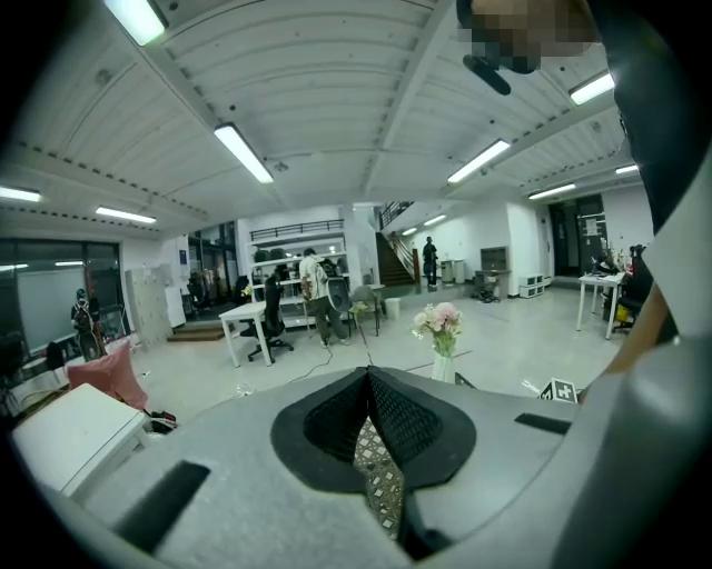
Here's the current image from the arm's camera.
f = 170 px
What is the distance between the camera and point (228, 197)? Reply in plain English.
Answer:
Point (228, 197) sits about 259 centimetres away.
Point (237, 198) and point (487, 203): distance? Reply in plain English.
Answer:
585 centimetres or so.
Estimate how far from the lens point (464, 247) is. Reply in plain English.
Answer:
Estimated at 456 centimetres.
